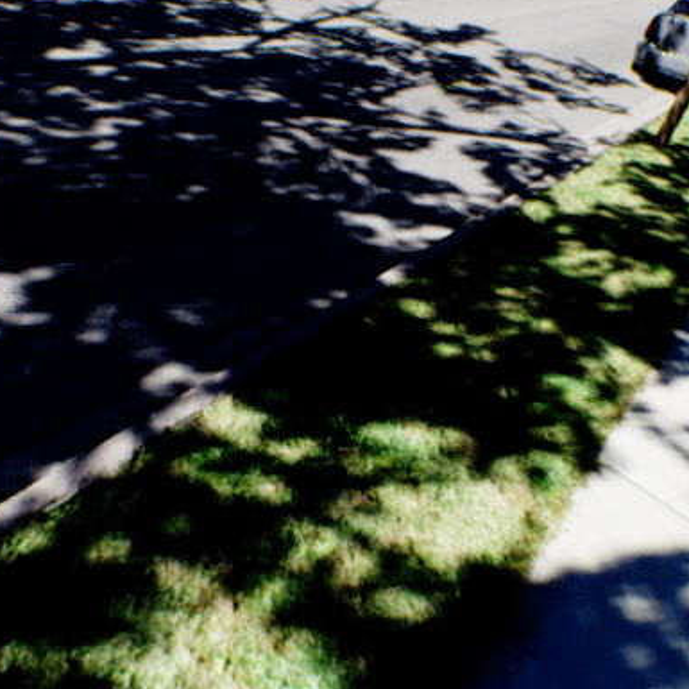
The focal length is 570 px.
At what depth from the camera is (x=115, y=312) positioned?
13.2 ft

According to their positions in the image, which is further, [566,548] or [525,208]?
[525,208]

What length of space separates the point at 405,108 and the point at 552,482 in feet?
19.7

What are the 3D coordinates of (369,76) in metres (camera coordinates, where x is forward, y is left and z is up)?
(8.48, -0.40, 3.92)

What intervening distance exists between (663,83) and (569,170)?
653 centimetres

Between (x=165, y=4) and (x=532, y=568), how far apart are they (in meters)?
9.83

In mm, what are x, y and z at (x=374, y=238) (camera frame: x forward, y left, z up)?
(5254, -299, 960)

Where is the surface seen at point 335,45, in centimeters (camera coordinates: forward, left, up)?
(926, 10, 474)

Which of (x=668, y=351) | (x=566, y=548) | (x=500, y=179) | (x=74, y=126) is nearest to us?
(x=566, y=548)

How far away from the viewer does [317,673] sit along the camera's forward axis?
7.89 feet

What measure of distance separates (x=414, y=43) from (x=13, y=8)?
608 cm

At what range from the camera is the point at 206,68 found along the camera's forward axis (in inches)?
299

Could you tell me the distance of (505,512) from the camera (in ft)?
10.3

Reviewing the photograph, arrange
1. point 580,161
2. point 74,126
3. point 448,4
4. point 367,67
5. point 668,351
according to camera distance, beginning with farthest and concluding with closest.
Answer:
point 448,4
point 367,67
point 580,161
point 74,126
point 668,351

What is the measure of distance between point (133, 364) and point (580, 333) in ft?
10.9

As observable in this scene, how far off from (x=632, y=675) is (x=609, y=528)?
0.79 meters

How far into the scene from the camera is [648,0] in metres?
19.0

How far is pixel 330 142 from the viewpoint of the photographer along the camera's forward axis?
21.6 feet

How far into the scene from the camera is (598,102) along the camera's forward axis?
31.3ft

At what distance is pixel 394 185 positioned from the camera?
6.09 m

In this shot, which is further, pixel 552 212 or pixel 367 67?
pixel 367 67

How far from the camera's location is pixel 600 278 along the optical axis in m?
5.14
